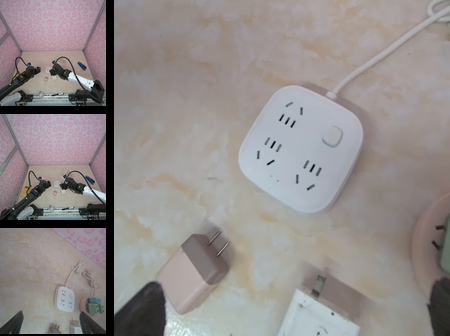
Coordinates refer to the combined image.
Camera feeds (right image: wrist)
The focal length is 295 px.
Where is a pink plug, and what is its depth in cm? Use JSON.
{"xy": [193, 272], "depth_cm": 24.3}
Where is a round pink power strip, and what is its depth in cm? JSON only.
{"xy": [427, 239], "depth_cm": 22.5}
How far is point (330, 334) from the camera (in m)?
0.211
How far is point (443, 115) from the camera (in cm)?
28.6
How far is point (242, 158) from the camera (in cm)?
26.8
